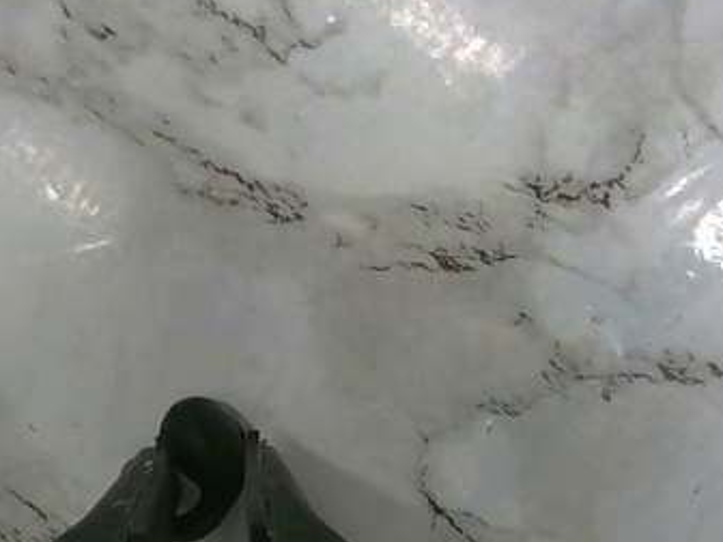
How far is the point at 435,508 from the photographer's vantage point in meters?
0.15

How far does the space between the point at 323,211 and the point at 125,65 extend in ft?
0.15

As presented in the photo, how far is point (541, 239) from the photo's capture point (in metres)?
0.14

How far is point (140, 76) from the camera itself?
151 mm

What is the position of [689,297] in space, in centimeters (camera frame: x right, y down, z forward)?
(5.2, 0.5, 14.3)

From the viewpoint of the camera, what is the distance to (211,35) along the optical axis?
149mm

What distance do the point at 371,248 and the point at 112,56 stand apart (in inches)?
2.27

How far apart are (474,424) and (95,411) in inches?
2.82

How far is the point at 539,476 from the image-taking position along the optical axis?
0.15m

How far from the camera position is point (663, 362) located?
0.475 ft

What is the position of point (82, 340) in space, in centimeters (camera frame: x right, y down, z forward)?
(-5.4, 1.3, 15.7)

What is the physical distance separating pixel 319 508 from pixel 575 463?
4.6 centimetres

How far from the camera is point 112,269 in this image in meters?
0.15

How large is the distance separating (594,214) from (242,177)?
5.9 centimetres

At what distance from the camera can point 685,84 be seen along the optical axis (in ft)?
0.46

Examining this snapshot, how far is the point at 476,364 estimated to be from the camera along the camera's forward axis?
0.15 metres

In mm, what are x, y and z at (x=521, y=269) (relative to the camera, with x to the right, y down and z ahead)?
(26, 0, 146)

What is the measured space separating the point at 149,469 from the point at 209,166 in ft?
0.18
